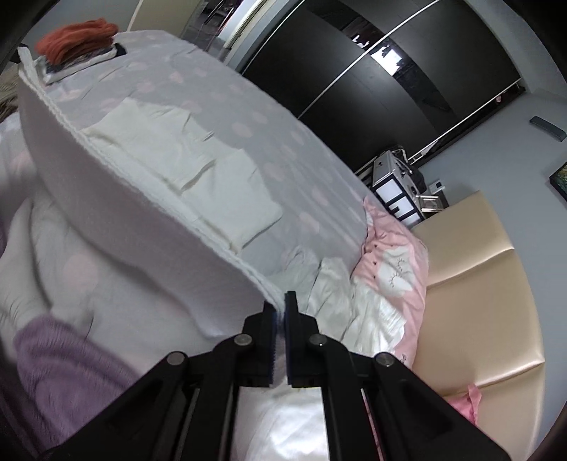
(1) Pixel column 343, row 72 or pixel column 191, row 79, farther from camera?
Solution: pixel column 343, row 72
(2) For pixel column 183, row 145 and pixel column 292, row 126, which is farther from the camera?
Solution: pixel column 292, row 126
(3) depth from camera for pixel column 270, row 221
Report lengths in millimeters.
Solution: 499
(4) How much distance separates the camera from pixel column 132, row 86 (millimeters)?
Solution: 405
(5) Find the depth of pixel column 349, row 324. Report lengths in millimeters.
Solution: 400
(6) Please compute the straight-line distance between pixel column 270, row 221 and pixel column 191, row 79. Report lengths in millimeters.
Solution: 568
